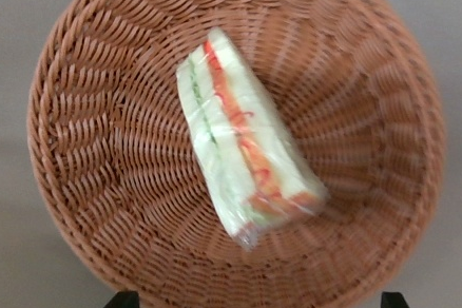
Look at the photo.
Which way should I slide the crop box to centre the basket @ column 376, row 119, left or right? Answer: Right.
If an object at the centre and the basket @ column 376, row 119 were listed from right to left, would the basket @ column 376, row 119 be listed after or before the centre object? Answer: Before.
